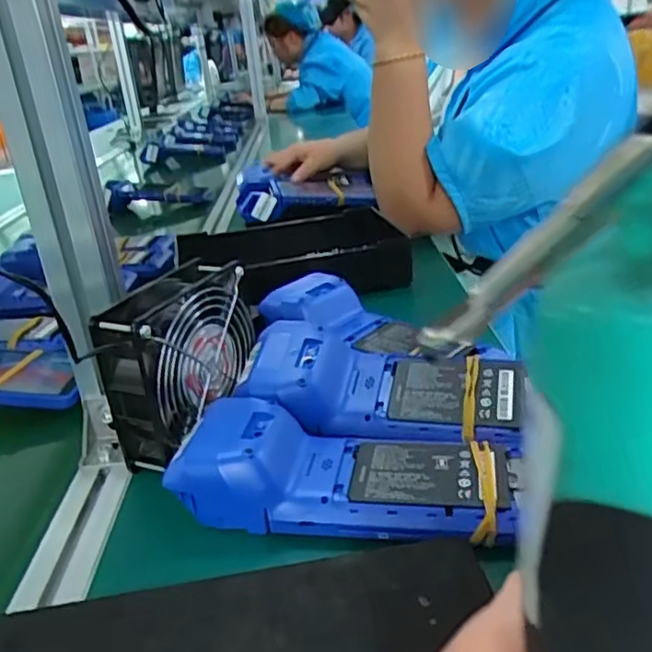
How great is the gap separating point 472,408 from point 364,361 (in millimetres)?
89

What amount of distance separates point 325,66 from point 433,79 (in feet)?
3.854

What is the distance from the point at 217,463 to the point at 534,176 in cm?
59.6

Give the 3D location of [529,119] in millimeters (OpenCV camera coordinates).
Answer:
(245, -248, 782)

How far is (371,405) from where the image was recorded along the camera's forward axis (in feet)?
1.487

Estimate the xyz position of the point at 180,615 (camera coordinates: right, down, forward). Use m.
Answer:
(-0.072, 0.143, 0.323)

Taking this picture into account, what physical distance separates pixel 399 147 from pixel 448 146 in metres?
0.127

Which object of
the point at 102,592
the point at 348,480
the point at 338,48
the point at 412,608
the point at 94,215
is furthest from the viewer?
the point at 338,48

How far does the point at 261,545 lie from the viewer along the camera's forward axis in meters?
0.374

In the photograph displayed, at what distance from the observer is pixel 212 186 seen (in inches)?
65.10

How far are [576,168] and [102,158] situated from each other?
1350mm

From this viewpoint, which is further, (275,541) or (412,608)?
(275,541)

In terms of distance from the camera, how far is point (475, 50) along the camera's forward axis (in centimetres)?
106.5

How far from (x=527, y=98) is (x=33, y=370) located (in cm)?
62.7

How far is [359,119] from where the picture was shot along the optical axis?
7.895 ft

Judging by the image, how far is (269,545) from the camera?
0.374 metres

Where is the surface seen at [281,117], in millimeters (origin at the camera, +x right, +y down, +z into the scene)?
(-136, -637, 1990)

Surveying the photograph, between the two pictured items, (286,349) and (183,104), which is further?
(183,104)

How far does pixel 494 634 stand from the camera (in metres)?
0.089

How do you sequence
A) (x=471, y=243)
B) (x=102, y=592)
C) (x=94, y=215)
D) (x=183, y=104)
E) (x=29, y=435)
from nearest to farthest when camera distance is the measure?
(x=102, y=592), (x=94, y=215), (x=29, y=435), (x=471, y=243), (x=183, y=104)

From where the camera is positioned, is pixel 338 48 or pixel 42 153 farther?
pixel 338 48

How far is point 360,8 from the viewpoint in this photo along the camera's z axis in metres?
0.703

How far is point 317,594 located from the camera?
1.072ft
